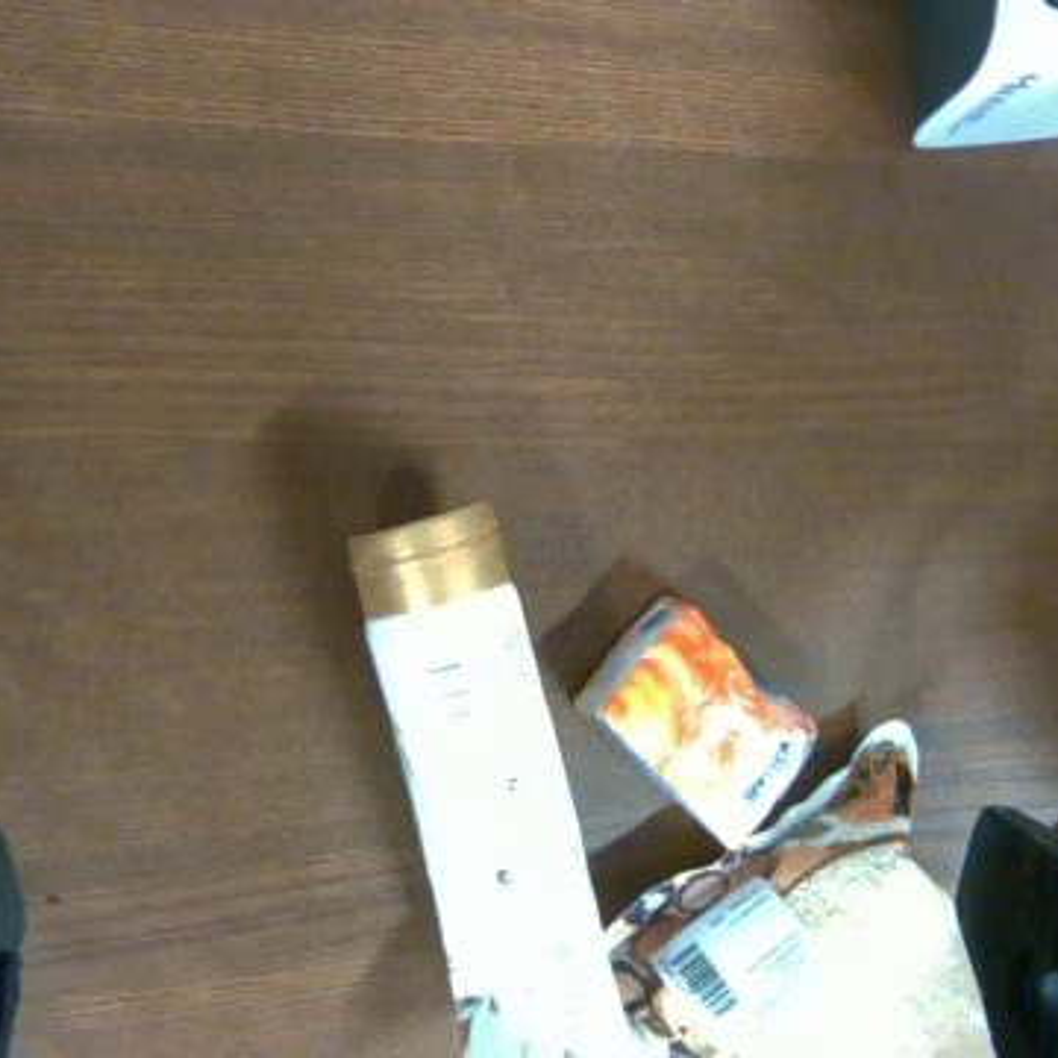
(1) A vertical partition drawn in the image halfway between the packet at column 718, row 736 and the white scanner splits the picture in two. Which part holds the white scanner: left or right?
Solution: right
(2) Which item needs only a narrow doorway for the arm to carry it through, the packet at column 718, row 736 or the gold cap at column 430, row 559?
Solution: the gold cap
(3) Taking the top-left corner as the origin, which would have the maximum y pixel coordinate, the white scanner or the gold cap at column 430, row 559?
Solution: the gold cap
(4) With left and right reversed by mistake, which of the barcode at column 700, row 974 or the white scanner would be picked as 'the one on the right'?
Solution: the barcode
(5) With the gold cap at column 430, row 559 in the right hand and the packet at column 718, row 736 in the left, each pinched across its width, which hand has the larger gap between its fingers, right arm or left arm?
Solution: left arm
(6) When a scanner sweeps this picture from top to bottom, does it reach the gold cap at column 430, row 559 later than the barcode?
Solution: no
